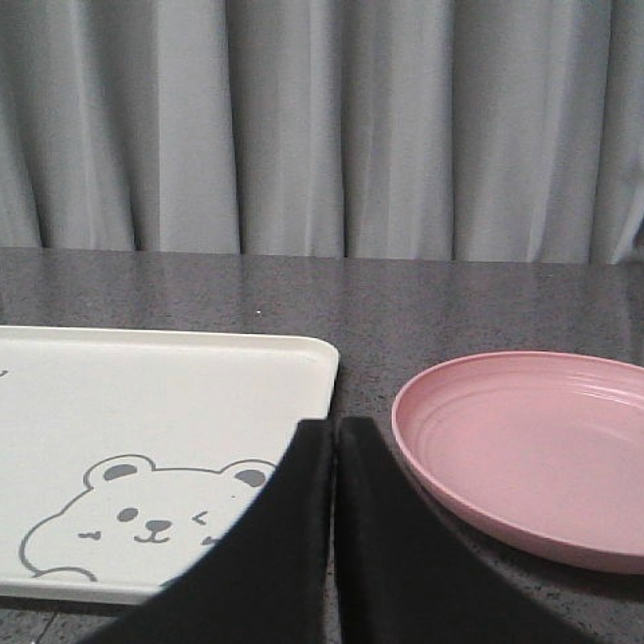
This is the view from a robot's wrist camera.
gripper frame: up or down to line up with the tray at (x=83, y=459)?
down

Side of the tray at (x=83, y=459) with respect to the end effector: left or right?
left

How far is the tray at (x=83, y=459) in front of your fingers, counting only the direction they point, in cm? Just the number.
21.0

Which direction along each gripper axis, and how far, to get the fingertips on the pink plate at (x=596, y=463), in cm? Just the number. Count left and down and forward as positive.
(-14.0, 13.8, 20.0)

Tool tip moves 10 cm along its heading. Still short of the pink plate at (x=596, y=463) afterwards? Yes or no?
Yes

